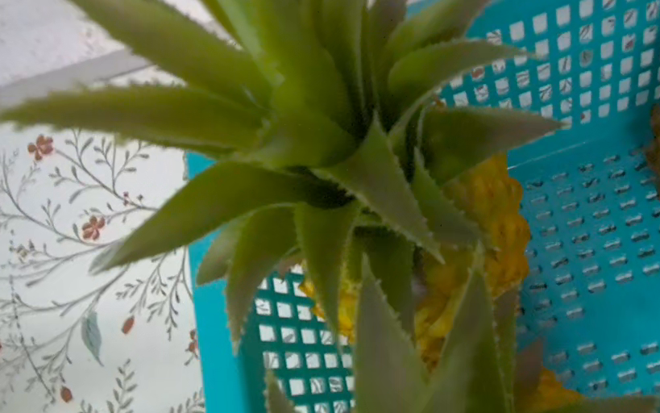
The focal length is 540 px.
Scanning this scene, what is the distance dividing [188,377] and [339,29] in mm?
261

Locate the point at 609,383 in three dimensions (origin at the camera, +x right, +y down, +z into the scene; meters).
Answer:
(0.143, 0.084, 0.247)

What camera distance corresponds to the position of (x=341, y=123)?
0.428ft

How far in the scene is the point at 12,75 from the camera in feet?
1.59

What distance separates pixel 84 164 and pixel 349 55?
1.084ft

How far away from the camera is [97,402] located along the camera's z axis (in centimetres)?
35.4

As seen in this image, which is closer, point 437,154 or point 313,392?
point 437,154

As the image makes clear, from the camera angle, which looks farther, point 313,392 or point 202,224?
point 313,392

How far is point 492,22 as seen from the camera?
23.3 centimetres

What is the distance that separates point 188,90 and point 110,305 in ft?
0.91

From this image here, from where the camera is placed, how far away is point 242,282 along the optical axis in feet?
0.47

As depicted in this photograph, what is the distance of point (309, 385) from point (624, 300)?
16.6 centimetres

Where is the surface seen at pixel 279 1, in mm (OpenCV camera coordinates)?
(-8, -37, 113)

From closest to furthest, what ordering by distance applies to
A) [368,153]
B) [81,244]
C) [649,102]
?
[368,153]
[649,102]
[81,244]

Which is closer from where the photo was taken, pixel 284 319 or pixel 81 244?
pixel 284 319

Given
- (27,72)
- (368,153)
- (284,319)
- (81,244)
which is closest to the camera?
(368,153)

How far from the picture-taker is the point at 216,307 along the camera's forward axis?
22.6 cm

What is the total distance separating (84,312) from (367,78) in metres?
0.30

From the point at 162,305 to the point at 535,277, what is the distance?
0.739ft

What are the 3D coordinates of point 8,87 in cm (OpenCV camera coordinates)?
(-23.0, -8.0, 48.4)

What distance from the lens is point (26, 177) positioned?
429 mm

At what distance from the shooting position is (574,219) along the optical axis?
281 mm

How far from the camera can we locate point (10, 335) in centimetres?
39.1
